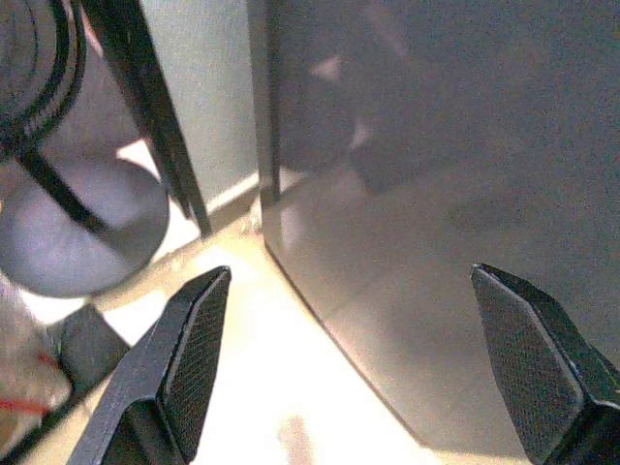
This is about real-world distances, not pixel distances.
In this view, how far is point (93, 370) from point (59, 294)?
169mm

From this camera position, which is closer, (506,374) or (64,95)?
(506,374)

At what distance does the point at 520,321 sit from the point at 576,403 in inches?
0.87

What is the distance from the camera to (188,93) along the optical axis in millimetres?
581

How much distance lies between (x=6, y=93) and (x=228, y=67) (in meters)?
0.29

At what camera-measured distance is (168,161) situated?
0.66m

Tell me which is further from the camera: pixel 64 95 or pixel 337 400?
pixel 337 400

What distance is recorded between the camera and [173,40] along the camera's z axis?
499 mm

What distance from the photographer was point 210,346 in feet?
0.30

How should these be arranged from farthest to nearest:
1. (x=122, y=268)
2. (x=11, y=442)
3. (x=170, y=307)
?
(x=122, y=268) → (x=11, y=442) → (x=170, y=307)

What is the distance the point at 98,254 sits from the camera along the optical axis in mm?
763

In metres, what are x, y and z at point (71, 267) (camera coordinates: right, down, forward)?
(-0.465, 0.074, 0.747)

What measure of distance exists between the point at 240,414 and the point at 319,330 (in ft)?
0.67

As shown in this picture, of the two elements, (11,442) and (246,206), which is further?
(246,206)

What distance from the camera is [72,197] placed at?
2.435 ft

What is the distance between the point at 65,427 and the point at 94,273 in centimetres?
27.0

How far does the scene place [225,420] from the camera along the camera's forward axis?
0.68 m

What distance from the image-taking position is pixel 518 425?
8.8cm

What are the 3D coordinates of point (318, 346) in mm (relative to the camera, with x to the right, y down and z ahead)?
(13, 224, 747)

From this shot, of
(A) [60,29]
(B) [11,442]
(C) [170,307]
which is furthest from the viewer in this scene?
(B) [11,442]

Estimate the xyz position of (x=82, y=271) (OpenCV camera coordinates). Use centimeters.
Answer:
(-44.4, 8.2, 75.1)

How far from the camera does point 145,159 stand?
86.7 cm
